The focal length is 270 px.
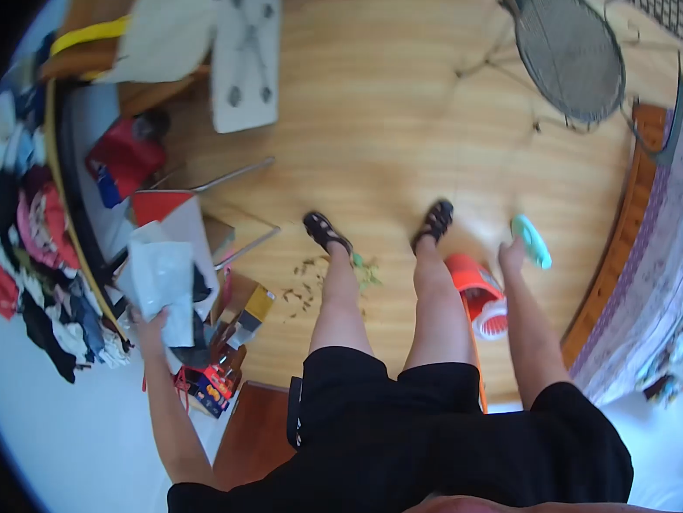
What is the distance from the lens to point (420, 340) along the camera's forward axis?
63.0 centimetres

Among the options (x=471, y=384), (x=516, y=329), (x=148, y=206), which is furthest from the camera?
(x=148, y=206)

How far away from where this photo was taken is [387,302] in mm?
1370

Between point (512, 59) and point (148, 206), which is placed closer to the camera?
point (512, 59)

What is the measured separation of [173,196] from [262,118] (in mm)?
453

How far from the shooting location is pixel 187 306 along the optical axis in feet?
1.610

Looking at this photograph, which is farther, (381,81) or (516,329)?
(381,81)

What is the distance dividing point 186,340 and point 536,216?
135.5cm

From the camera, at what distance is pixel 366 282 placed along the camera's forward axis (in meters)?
1.320

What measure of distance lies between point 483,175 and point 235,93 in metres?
0.975

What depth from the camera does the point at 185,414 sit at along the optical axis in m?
0.385

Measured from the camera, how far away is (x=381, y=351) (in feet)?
5.202

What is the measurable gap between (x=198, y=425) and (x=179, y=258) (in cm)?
170.2

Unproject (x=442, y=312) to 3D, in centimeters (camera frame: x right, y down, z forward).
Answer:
(24.1, 13.7, 61.0)

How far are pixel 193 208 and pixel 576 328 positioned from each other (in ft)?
6.850

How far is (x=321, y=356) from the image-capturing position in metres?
0.628

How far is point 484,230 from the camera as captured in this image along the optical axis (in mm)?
1072

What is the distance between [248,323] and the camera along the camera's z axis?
1.362 meters

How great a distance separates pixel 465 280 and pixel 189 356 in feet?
3.227

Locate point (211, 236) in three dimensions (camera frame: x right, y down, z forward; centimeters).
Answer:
(-69.4, -10.3, 131.0)

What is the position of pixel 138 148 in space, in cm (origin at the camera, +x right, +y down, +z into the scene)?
(-106.6, -54.2, 100.5)

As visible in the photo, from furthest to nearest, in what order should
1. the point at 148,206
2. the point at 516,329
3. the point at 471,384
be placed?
1. the point at 148,206
2. the point at 471,384
3. the point at 516,329
